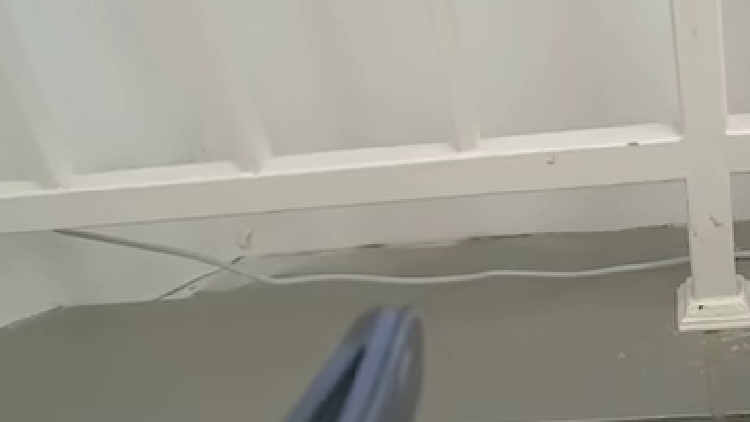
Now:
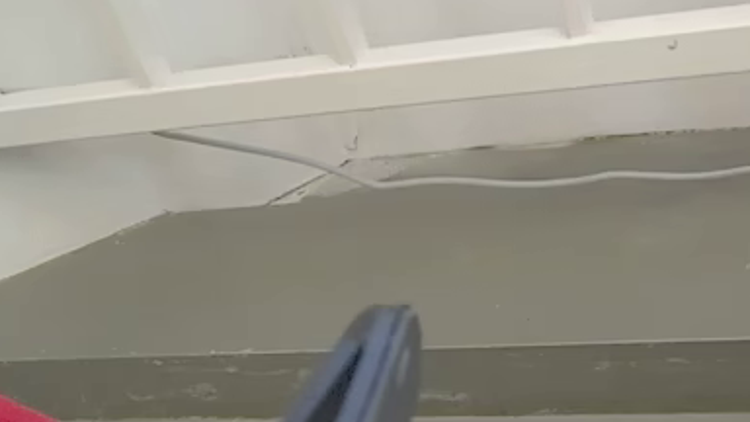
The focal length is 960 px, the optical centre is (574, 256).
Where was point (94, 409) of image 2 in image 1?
out of view
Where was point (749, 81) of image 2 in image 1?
[618, 190]
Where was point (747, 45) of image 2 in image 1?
[614, 163]
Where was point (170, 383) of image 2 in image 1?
out of view
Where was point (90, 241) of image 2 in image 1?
out of view
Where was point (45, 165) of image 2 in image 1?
out of view
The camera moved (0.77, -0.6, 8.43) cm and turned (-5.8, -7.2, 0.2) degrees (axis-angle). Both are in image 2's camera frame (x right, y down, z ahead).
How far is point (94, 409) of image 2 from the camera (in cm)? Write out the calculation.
In image 1: out of view, so can't triangulate
Depth by eye ≈ 86.9 cm
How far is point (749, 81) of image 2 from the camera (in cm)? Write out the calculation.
In image 1: (618, 190)
Lens distortion: small
Without the rotation = (618, 190) rotated by (5.8, 7.2, -0.2) degrees = (741, 89)
Disparity in x = 741 - 749 = -8 px, too small to triangulate
Depth by eye ≈ 96.8 cm
